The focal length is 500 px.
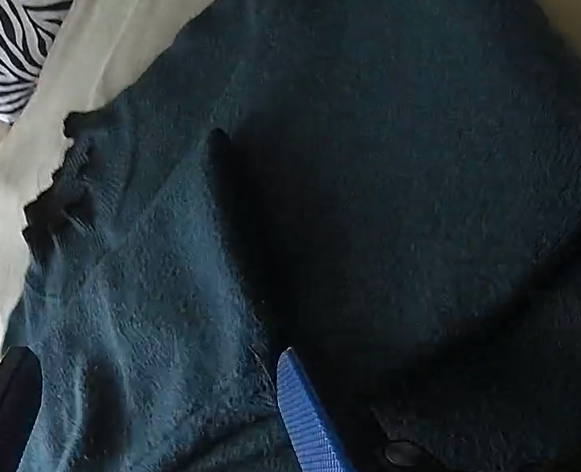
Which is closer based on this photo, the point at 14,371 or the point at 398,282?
the point at 14,371

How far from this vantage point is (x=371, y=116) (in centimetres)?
13.4

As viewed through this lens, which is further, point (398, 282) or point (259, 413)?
point (259, 413)

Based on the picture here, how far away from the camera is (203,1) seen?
23.6 cm

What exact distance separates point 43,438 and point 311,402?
22.2cm

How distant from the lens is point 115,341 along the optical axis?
0.654 feet

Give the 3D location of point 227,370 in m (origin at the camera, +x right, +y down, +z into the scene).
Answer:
(-0.018, 0.040, 0.145)

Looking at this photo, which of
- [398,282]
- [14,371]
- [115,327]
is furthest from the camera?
[115,327]

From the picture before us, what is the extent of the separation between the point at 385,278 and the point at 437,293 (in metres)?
0.017

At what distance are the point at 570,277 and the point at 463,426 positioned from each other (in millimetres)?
37

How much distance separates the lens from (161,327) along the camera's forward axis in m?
0.176

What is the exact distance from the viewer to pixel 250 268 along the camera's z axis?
0.148m

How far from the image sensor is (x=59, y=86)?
1.492 ft

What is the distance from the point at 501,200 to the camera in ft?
0.326

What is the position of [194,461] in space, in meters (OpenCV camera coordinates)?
(-0.029, 0.077, 0.155)

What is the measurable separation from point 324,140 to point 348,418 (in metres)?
0.085

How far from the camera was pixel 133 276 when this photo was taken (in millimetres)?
197
